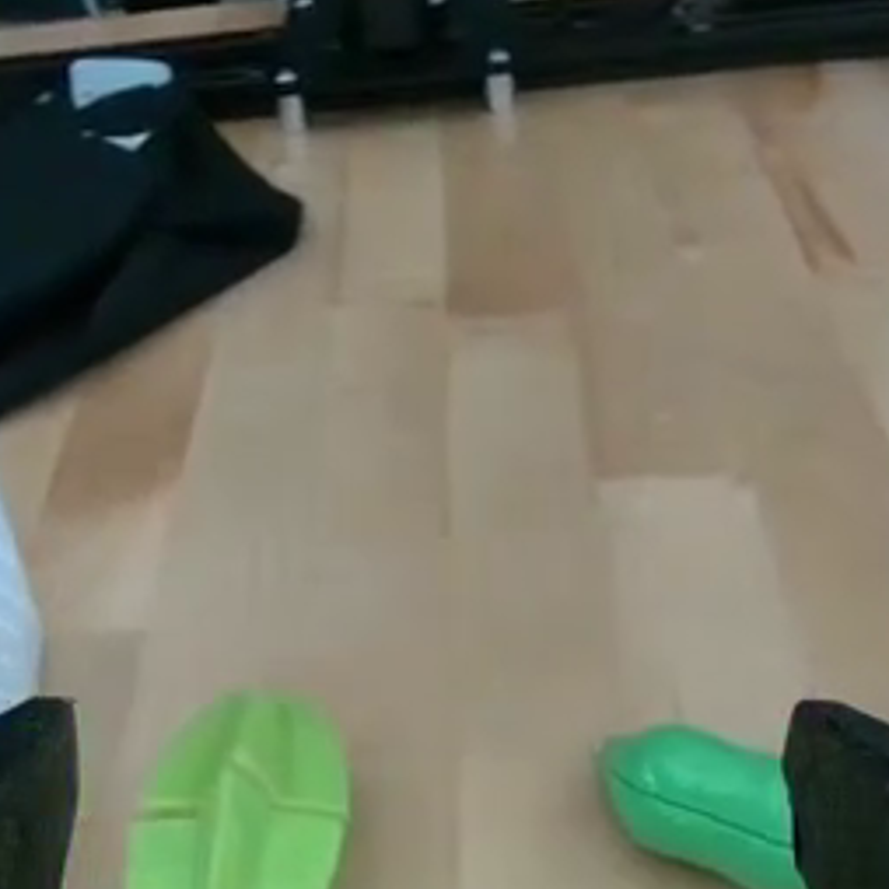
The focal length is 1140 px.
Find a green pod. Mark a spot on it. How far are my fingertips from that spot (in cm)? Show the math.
Where the fingertips would meet: pixel (434, 759), depth ≈ 11.0 cm
Green pod: pixel (694, 789), depth ≈ 25.6 cm
Ahead = object depth − fingertip depth = 25.6 − 11.0 = 14.6 cm
Right of the fingertips ≈ 7.3 cm
Down from the fingertips ≈ 3.3 cm
Straight-line distance = √(ahead² + right² + down²) = √(14.6² + 7.3² + 3.3²) = 16.7 cm
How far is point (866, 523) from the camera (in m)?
0.342
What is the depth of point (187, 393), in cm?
43.4
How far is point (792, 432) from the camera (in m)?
0.375
